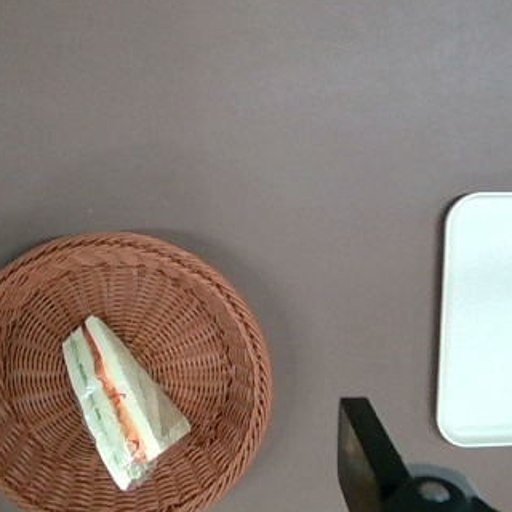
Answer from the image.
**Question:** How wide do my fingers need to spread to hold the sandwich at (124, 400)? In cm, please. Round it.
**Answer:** Maybe 7 centimetres.

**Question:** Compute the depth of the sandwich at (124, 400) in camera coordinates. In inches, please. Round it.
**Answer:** Roughly 21 inches from the viewpoint.

